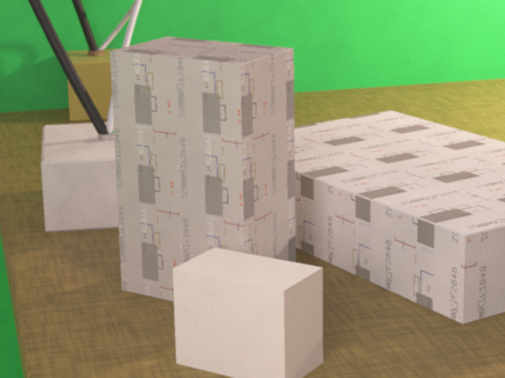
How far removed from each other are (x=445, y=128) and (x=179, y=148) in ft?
0.994

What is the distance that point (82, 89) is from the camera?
1.021 meters

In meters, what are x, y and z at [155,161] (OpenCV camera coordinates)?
(-0.060, -0.017, 0.821)

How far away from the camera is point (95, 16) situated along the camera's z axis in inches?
54.49

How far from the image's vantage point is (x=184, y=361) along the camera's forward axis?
74.5 centimetres

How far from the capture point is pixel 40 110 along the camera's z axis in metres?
1.393

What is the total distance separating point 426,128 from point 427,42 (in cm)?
45.7

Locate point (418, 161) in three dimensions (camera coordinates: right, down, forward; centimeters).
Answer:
(11.9, -1.9, 94.3)

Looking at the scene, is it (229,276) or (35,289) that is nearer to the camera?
(229,276)

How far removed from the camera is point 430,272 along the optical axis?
814 millimetres

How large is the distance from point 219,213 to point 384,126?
0.929 feet

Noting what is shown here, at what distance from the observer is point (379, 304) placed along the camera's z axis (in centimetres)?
83.2

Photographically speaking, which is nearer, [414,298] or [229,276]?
[229,276]

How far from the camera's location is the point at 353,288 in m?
0.860

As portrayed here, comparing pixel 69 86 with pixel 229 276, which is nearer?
pixel 229 276

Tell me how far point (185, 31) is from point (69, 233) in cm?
47.6

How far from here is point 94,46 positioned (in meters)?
1.349
